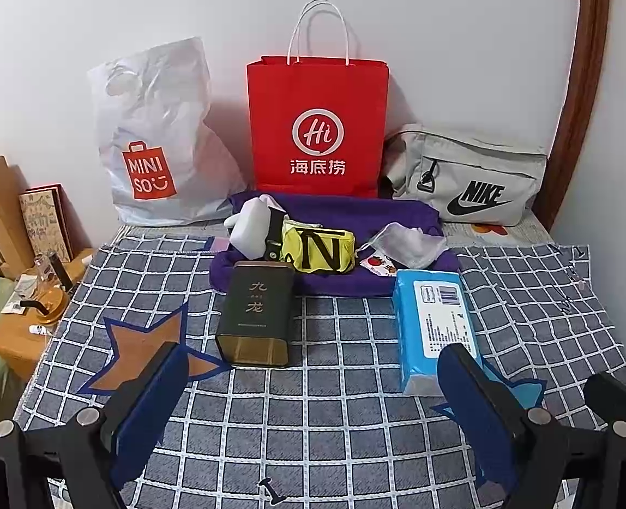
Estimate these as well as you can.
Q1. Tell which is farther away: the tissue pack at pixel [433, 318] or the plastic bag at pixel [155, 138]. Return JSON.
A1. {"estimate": "plastic bag"}

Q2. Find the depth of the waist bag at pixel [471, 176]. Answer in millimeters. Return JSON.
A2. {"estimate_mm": 566}

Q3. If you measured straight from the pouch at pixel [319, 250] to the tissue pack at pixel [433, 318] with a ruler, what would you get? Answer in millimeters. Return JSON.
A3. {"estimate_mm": 197}

